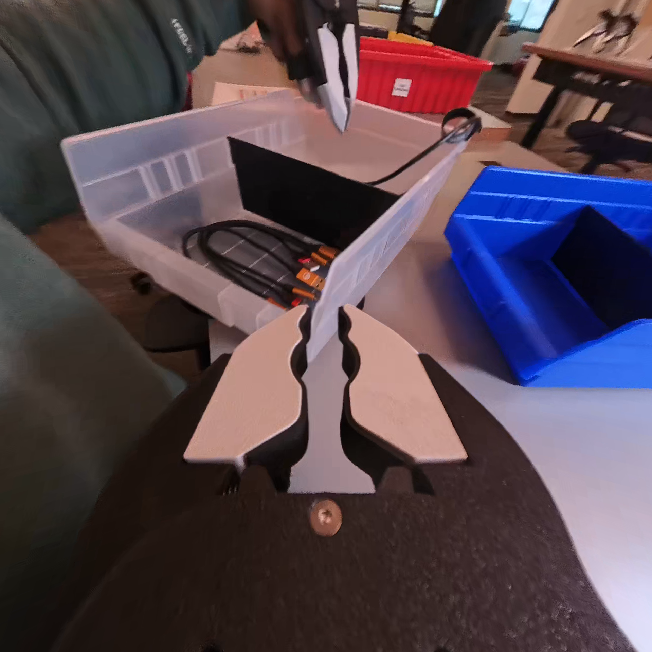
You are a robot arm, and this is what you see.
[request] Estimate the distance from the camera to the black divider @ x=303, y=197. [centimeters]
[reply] Around 26.9 centimetres
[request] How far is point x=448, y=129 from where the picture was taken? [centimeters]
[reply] Around 28.3 centimetres
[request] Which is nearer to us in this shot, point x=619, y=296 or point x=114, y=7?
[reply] Point x=114, y=7
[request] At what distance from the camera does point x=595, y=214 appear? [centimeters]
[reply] Around 30.0 centimetres
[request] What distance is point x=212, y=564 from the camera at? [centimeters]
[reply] Around 4.4 centimetres
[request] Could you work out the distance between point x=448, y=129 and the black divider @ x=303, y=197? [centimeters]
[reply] Around 16.9 centimetres
